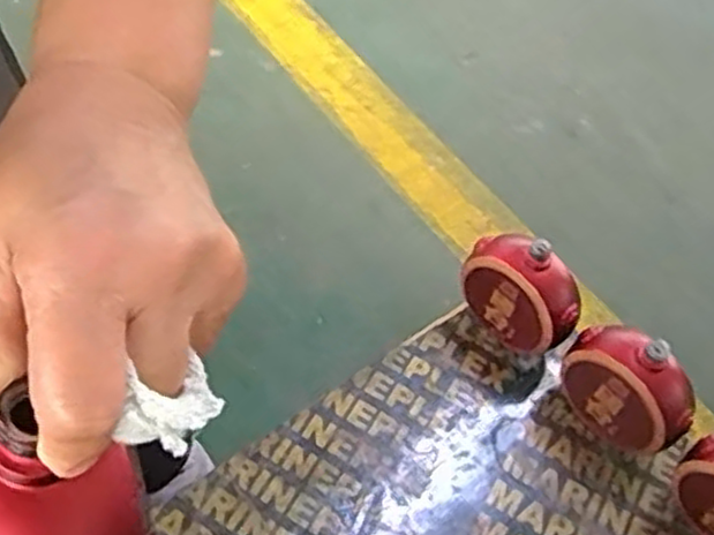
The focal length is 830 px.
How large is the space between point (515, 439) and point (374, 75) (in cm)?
70.9

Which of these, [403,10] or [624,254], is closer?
[624,254]

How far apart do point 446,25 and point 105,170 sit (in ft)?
4.52

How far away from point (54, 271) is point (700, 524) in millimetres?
822

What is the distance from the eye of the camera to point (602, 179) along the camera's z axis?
135.9 cm

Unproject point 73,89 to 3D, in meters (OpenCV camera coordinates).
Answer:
(-0.084, -0.053, 0.242)

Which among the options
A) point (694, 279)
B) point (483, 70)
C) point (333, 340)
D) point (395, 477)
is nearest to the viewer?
point (395, 477)

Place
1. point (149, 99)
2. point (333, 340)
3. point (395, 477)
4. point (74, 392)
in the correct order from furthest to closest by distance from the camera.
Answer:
point (333, 340), point (395, 477), point (149, 99), point (74, 392)

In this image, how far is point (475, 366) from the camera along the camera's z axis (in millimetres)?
977

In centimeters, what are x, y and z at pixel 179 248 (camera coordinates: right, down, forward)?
(-4.8, -0.5, 22.1)

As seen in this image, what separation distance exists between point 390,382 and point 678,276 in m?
0.58

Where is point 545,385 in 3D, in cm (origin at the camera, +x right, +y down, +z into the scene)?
(21.7, 13.7, 96.6)

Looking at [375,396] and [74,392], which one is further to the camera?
[375,396]

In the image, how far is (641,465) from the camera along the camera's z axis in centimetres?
92.3

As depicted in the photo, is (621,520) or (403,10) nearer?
(621,520)

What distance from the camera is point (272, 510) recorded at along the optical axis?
0.85 meters

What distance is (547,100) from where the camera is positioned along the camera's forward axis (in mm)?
1434

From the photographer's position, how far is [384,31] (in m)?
1.50

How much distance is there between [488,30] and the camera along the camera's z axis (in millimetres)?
1532

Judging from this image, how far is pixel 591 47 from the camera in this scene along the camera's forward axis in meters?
1.56

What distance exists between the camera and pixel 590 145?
1379mm

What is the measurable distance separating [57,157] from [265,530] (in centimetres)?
68.0

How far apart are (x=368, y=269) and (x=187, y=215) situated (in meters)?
0.99
